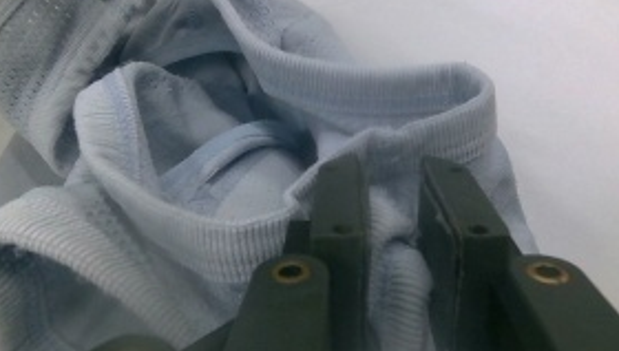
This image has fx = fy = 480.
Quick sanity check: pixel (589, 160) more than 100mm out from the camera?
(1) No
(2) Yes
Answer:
2
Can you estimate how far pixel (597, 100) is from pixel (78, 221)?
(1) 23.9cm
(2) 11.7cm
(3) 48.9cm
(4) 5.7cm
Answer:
1
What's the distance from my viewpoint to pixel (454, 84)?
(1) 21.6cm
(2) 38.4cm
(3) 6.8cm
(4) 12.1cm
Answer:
4
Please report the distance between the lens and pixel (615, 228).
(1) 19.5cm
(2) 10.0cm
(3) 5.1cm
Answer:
1
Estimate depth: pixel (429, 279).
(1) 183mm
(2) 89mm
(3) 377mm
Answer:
2
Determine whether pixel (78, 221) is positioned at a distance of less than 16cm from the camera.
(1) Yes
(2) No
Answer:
1
